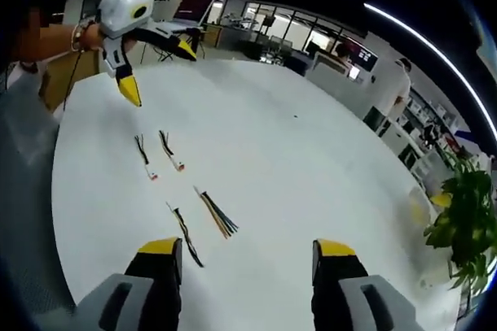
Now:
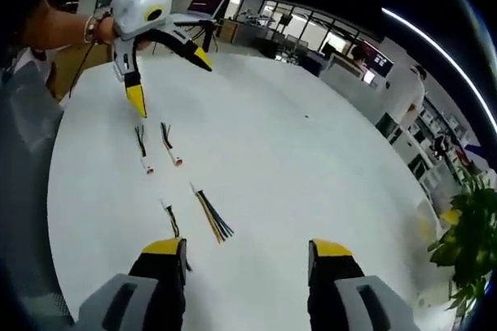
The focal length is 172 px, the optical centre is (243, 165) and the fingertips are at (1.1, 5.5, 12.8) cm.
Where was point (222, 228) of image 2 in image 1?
[228, 225]
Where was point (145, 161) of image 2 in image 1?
[148, 168]
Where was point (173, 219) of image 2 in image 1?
[182, 220]
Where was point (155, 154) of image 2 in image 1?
[157, 161]
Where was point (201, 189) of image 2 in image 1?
[204, 190]
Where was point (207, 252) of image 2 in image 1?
[213, 249]
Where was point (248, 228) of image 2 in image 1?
[250, 225]
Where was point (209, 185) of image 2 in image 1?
[212, 187]
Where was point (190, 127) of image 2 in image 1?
[185, 132]
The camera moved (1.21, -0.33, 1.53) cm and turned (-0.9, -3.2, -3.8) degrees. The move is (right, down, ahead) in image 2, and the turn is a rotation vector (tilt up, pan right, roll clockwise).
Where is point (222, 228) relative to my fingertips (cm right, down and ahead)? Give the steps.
Same point in image 1: (228, 225)
Lens distortion: small
Corrected for the turn = (228, 225) rotated by (0.9, 3.2, 3.8) degrees = (234, 221)
Shift in x = 234 − 222 = 12 px
Pixels from centre = 234 − 243 = -9 px
Depth = (focal length × move right − pixels from centre × move ahead) / shift = (172 × 1.21 − (-9) × 1.53) / 12 = (208.12 − (-13.77)) / 12 = 221.89 / 12 = 18.5 cm
Right of the camera ≈ -2.4 cm
Down from the camera ≈ 7.1 cm
From the fingertips = (right, down, depth) − fingertips = (-2.4, 7.1, 18.5) − (1.1, 5.5, 12.8) = (-3.5, 1.6, 5.7) cm
Is that point where the fingertips would close? no
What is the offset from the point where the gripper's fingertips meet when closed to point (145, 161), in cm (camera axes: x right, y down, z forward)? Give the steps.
Same point in image 1: (148, 168)
Lens distortion: too large to triangulate
Depth by eye ≈ 21.3 cm
Right of the camera ≈ -13.8 cm
Down from the camera ≈ -0.6 cm
From the fingertips = (right, down, depth) − fingertips = (-13.8, -0.6, 21.3) − (1.1, 5.5, 12.8) = (-14.9, -6.1, 8.5) cm
Is that point where the fingertips would close? no
